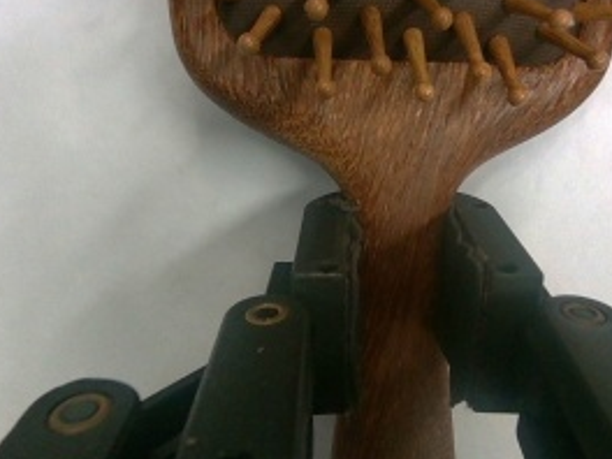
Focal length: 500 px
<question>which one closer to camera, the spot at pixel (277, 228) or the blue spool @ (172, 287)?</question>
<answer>I can't find the blue spool in this picture.</answer>
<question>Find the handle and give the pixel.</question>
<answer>(395, 323)</answer>
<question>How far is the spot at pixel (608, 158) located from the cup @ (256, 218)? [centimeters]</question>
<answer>I can't see the cup here.</answer>
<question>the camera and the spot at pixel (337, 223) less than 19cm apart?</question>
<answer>Yes.</answer>
